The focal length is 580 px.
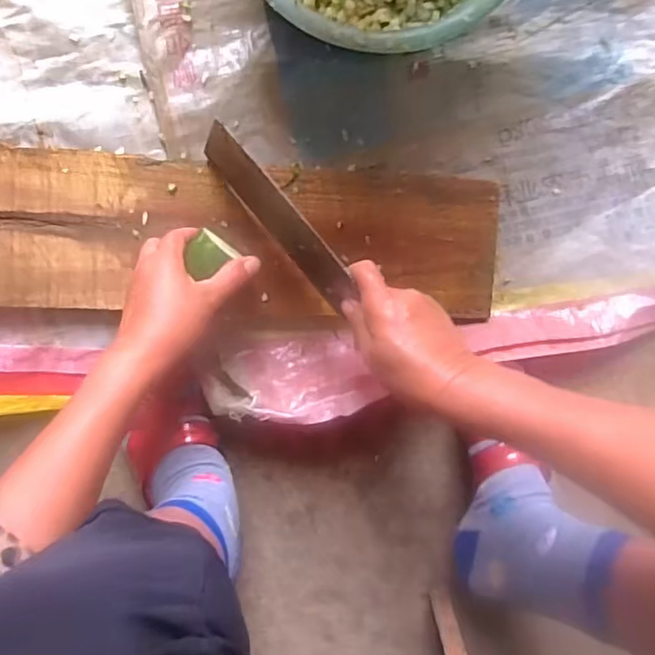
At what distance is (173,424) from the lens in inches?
20.96

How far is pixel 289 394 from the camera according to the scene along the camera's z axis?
1.854 feet

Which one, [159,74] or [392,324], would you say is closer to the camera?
[392,324]

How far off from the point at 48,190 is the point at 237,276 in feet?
0.689

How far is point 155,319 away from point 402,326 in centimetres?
18.3

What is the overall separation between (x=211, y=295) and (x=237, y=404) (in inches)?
5.01

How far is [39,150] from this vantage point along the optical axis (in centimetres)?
50.2

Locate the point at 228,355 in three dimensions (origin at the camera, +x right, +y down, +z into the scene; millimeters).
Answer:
(-101, 24, 575)

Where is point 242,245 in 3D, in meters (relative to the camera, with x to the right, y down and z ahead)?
(-0.083, -0.081, 0.542)

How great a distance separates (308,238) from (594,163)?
1.036 feet

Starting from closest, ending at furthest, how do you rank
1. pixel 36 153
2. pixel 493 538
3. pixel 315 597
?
pixel 36 153
pixel 493 538
pixel 315 597

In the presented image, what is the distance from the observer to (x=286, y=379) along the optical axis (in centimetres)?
57.3

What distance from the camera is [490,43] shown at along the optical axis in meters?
0.552

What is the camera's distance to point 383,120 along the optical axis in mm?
559

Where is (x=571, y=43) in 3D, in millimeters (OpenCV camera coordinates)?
(231, -276, 561)

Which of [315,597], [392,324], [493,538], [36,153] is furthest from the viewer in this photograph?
[315,597]

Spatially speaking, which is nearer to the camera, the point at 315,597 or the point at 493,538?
the point at 493,538

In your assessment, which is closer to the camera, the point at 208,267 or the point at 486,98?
the point at 208,267

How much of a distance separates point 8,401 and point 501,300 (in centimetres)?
50.0

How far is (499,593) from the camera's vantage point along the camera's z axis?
560mm

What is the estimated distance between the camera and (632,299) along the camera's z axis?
2.031 feet

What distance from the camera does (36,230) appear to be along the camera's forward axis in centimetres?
51.2

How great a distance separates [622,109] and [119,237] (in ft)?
1.640
